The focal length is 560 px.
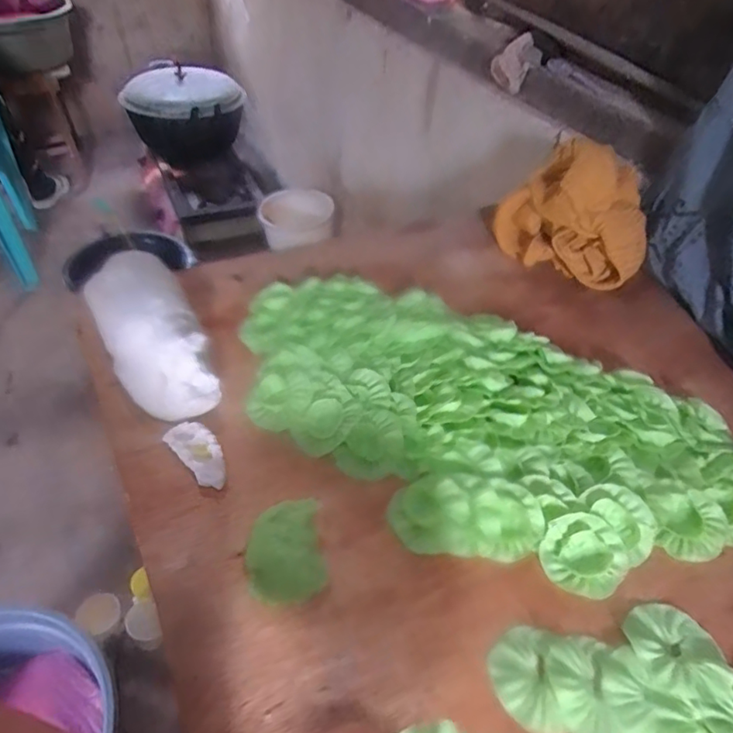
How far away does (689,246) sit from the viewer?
72.2 centimetres

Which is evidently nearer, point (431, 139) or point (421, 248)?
point (421, 248)

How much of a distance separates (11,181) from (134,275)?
1.654 m

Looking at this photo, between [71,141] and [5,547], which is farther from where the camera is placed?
[71,141]

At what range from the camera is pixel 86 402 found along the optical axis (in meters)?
1.545

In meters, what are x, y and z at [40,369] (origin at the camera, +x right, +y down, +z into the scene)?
(-0.896, 0.007, 1.544)

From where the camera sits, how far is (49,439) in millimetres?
1457

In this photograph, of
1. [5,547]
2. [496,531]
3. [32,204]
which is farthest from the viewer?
[32,204]

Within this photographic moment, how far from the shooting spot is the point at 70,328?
1565 mm

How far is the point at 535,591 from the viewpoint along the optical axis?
46.0 cm

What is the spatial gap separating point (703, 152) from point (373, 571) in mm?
634

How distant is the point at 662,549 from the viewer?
491 mm

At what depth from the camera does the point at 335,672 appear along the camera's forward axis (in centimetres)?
40.7

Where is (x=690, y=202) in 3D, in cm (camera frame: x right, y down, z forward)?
(41.2, -20.8, 71.3)

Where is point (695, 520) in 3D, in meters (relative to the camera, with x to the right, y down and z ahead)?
(0.292, 0.137, 0.499)

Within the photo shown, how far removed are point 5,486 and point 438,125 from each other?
1.280 meters

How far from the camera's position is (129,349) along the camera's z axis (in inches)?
22.40

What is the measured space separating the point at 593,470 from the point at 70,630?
91.7 centimetres

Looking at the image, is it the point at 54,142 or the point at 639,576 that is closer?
the point at 639,576

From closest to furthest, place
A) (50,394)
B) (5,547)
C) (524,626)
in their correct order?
(524,626), (5,547), (50,394)

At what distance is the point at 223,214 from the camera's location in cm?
202.4

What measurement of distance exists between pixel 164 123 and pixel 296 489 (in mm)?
1914

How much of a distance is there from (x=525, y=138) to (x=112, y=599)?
3.696 feet
